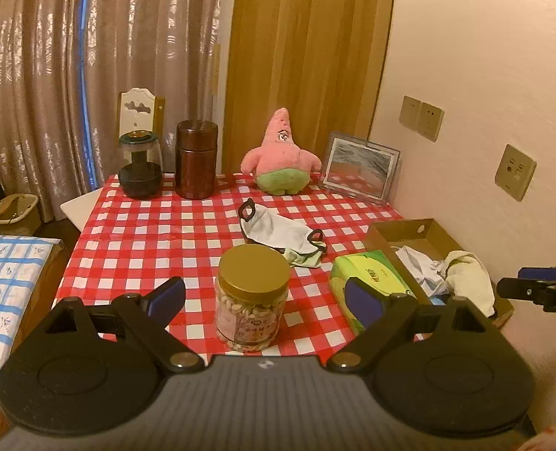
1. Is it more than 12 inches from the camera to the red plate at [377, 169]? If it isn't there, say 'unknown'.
unknown
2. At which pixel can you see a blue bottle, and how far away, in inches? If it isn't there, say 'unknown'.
unknown
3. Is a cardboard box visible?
Yes.
